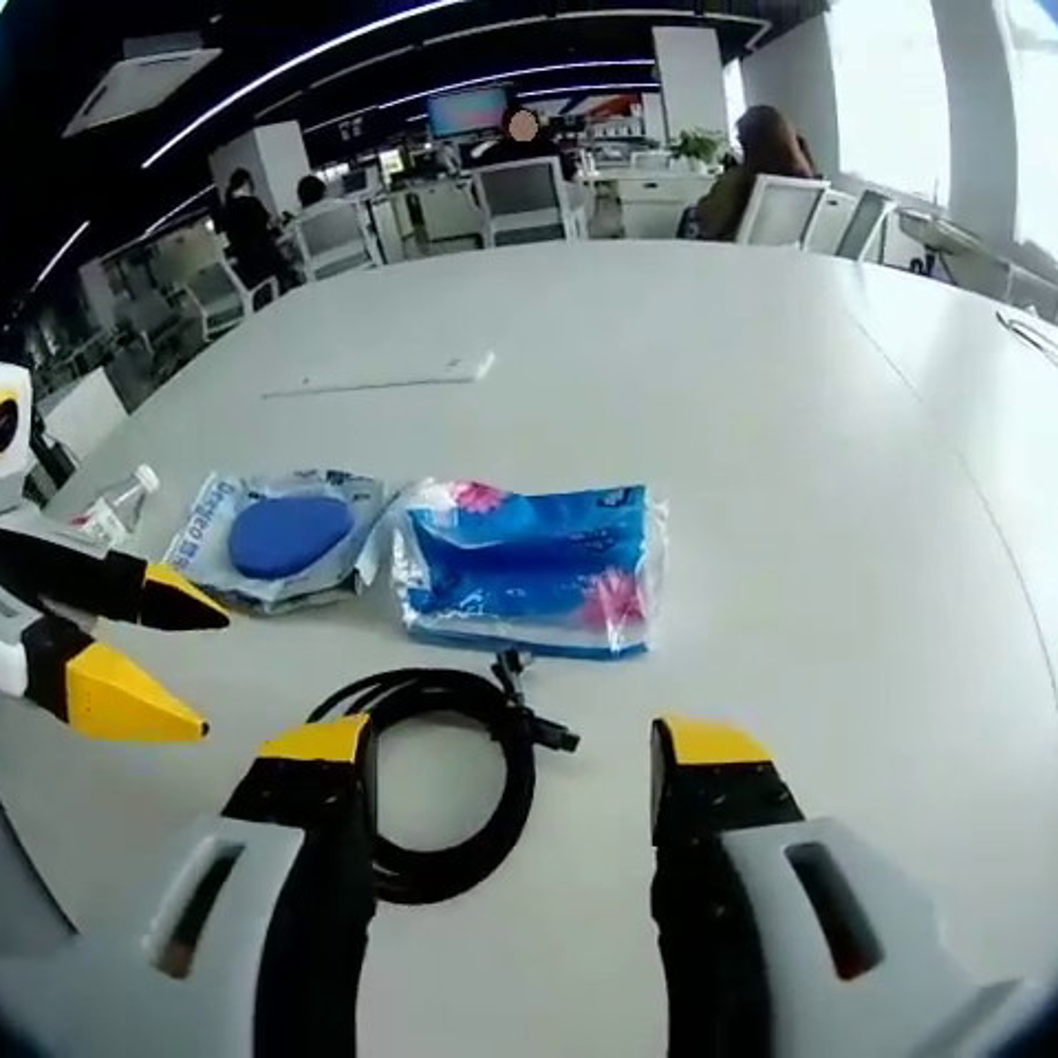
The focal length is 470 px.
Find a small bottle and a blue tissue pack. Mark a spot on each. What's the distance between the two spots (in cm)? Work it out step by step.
Small bottle: at (113, 516), depth ~ 34.2 cm
Blue tissue pack: at (545, 574), depth ~ 23.9 cm
Difference across the image ~ 41.3 cm
Depth difference = 34.2 - 23.9 = 10.3 cm
Total distance = sqrt(difference across the image**2 + depth difference**2) = sqrt(41.3**2 + 10.3**2) = 42.6 cm
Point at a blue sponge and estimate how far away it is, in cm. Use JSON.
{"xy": [281, 534], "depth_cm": 31.0}
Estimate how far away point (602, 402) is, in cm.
37.6
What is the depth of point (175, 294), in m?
3.481
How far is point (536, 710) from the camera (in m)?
0.203
